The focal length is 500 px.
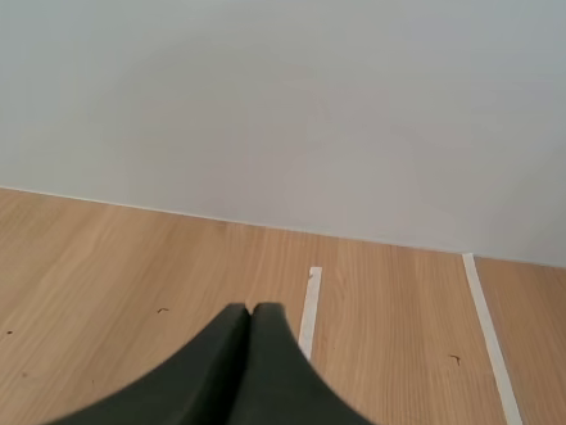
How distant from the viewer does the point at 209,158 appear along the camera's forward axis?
0.528 m

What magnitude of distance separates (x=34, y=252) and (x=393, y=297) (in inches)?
13.86

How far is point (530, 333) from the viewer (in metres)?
0.449

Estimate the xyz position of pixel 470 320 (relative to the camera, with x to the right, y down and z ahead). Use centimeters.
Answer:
(17.5, 10.1, 45.9)

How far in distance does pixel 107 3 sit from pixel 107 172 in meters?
0.183

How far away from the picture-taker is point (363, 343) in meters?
0.428

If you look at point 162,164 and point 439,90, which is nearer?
point 439,90

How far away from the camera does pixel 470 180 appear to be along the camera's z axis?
496mm

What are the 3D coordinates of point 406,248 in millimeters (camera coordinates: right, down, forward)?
(137, 40, 546)

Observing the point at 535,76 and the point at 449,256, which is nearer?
the point at 535,76

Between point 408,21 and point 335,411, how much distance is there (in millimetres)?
415

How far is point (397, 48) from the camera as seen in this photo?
1.428ft

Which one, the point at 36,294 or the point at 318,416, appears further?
the point at 36,294

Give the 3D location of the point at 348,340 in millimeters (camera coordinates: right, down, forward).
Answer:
(56, 110, 428)

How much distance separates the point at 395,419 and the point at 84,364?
0.239 metres

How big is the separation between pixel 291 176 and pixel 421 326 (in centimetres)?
19.8

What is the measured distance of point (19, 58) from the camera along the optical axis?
49.8 cm

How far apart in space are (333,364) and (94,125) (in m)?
0.343

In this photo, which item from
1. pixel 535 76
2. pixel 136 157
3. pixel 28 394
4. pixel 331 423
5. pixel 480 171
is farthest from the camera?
pixel 136 157

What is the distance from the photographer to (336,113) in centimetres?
47.9

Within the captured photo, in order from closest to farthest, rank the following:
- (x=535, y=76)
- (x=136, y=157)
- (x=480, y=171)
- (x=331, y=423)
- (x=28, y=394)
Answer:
(x=331, y=423) → (x=28, y=394) → (x=535, y=76) → (x=480, y=171) → (x=136, y=157)

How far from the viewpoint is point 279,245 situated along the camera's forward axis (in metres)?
0.536

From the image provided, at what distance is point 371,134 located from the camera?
0.485 m
